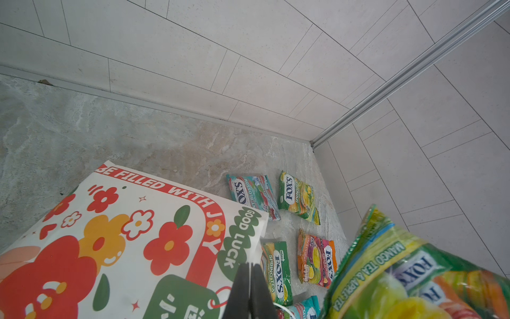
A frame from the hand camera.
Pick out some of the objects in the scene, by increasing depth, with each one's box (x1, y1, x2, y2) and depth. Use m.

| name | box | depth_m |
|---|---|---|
| floral paper gift bag | [0, 161, 268, 319] | 0.180 |
| green candy bag | [261, 241, 293, 306] | 0.455 |
| teal candy bag | [226, 174, 281, 221] | 0.516 |
| orange candy bag | [298, 229, 337, 288] | 0.529 |
| green candy bag | [278, 170, 320, 225] | 0.598 |

